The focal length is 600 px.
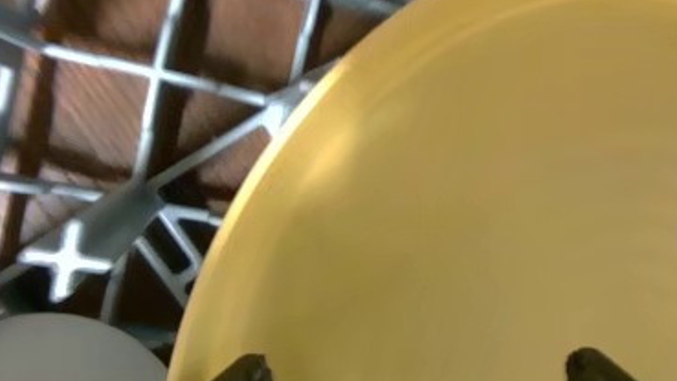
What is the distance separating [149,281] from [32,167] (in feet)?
0.158

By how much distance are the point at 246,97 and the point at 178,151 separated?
1.06 inches

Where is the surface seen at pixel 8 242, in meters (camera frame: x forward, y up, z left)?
(0.185, -0.015, 0.095)

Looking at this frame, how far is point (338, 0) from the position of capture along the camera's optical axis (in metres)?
0.187

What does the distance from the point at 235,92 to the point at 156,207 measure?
0.041m

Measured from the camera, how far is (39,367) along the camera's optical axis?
14.8 cm

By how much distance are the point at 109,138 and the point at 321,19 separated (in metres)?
0.075

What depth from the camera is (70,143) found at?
0.188 meters

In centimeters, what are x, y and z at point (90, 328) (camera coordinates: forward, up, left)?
(16.7, -3.7, 6.5)

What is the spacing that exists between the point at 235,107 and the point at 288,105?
1.7cm

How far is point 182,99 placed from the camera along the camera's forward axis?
0.188 metres

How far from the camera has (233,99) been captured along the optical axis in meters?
0.189

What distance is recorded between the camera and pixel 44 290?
188mm

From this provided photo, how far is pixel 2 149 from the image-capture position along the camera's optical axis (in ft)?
0.575

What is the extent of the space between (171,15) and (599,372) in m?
0.153

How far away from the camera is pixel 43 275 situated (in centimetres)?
18.7

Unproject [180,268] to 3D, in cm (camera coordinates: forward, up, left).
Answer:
(18.7, -2.3, 4.7)

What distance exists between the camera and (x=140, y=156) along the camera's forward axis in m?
0.183
